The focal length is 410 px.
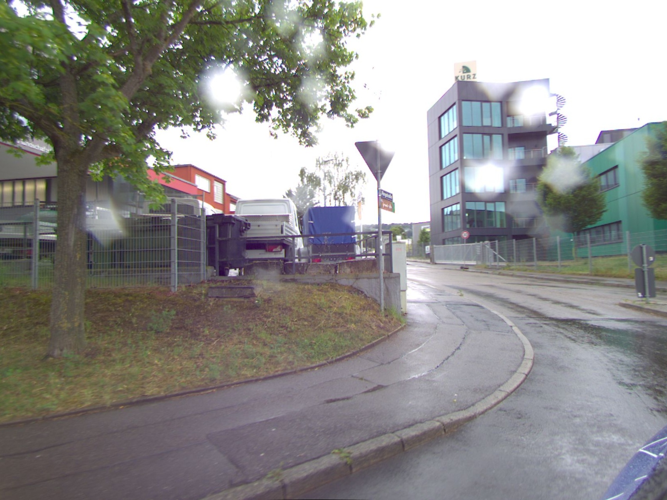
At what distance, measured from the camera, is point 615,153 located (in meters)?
31.8

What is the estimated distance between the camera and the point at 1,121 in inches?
239

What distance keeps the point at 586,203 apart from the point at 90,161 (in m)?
30.9

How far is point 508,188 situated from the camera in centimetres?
5122

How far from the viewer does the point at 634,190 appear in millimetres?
29333

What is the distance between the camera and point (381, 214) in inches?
285

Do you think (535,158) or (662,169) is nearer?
(662,169)

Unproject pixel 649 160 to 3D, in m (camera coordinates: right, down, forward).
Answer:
(15.26, -4.19, 20.50)

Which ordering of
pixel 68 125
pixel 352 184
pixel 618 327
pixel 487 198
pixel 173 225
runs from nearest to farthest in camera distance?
1. pixel 68 125
2. pixel 173 225
3. pixel 618 327
4. pixel 352 184
5. pixel 487 198

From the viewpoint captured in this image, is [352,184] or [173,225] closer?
[173,225]

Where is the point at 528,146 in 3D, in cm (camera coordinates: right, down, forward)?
(2467, -1263, 5307)

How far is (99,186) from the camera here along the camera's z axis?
24880 mm

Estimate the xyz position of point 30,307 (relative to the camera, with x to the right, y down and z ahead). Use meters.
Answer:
(-4.81, 0.88, 6.42)

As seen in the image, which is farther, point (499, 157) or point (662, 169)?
point (499, 157)

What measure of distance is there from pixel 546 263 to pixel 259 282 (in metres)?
25.5

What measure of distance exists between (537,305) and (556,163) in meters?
23.0

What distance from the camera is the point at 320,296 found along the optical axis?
697cm

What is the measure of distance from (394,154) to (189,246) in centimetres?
423

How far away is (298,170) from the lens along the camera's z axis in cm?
4803

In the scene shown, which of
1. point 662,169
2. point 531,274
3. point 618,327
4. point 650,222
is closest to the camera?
point 618,327

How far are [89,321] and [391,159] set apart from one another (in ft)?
17.9

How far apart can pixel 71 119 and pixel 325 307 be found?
13.7 feet

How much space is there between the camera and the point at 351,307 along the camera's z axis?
668cm
